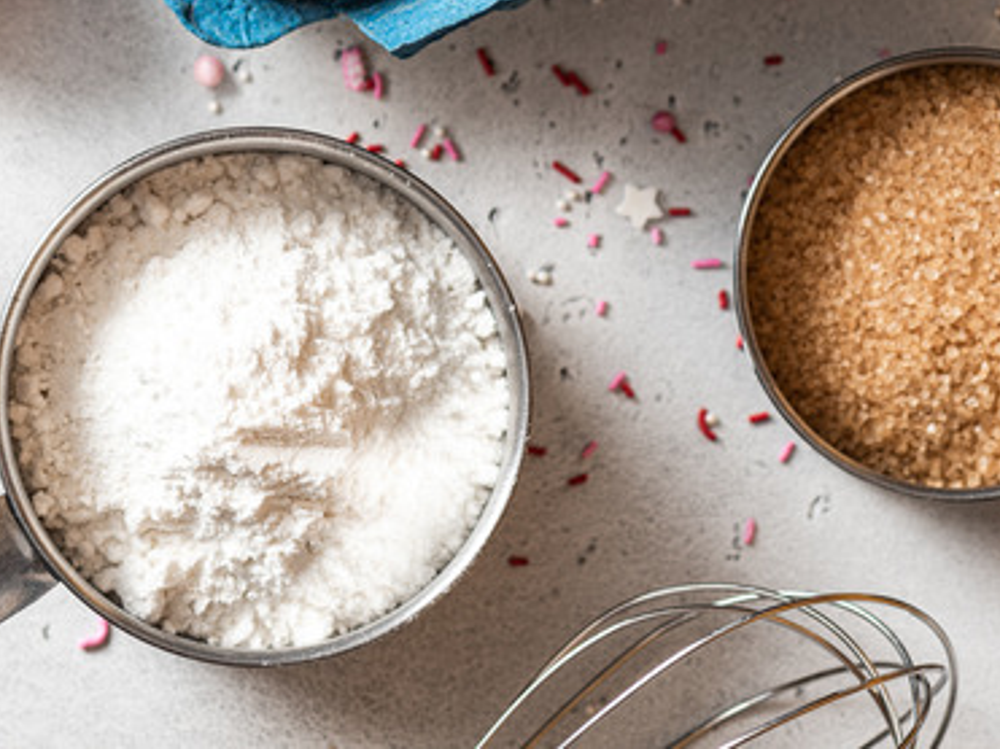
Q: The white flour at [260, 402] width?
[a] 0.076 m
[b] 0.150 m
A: [a] 0.076 m
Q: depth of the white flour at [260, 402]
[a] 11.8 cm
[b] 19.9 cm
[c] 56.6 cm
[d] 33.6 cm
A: [d] 33.6 cm
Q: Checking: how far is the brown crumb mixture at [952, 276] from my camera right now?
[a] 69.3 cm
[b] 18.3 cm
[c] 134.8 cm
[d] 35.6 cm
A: [d] 35.6 cm
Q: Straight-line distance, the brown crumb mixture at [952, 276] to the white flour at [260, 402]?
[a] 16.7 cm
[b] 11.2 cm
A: [b] 11.2 cm
